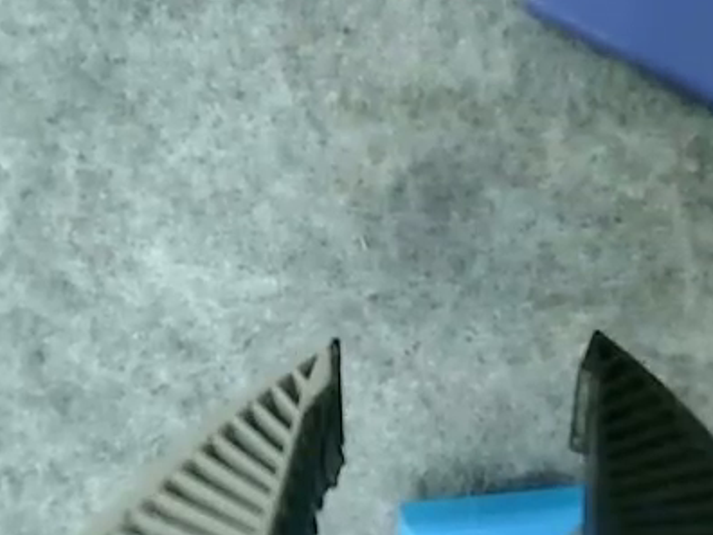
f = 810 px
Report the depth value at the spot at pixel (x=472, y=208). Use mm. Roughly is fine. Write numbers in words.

one hundred thirty-seven millimetres

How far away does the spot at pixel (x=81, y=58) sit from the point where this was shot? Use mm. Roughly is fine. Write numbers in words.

one hundred thirty-four millimetres

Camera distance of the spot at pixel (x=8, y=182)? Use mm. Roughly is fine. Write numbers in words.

one hundred thirty-nine millimetres

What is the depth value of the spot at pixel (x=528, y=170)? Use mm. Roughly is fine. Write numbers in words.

one hundred thirty-five millimetres

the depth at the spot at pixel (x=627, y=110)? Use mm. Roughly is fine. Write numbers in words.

one hundred thirty-one millimetres

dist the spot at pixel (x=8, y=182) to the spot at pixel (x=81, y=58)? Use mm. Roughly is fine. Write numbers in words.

twenty-four millimetres

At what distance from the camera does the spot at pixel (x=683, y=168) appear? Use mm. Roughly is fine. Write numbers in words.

one hundred thirty-three millimetres

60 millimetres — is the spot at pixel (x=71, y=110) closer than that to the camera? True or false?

false

